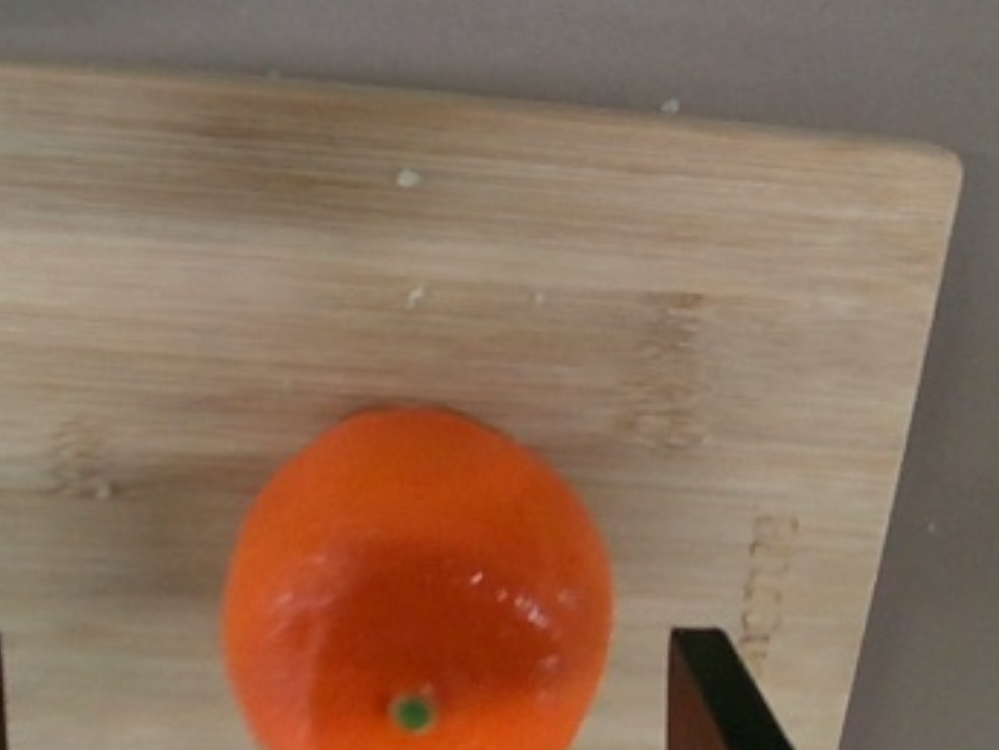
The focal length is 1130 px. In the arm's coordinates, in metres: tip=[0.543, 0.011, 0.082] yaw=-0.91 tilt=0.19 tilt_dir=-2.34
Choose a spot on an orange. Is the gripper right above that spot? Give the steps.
Orange: pixel (419, 609)
Going straight down, the gripper lands at: (344, 545)
Gap right in the image ≈ 0.012 m
Gap up in the image ≈ -0.009 m
Image right, in the arm's axes = (cos(yaw), sin(yaw)) = (cos(-0.91), sin(-0.91)) = (0.614, -0.790)
Image up, in the arm's axes = (-sin(yaw), cos(yaw)) = (0.790, 0.614)
Move = gap right · image right + gap up · image up = 0.012 · (0.614, -0.790) + (-0.009) · (0.790, 0.614) = (0.000, -0.015) m
Goal = tip + move = (0.543, 0.011) + (0.000, -0.015) = (0.543, -0.004) m
Length of the move = √(0.000² + (-0.015)²) = 0.015 m
Lined up (within 0.02 m)? 0.015 < 0.02, so yes
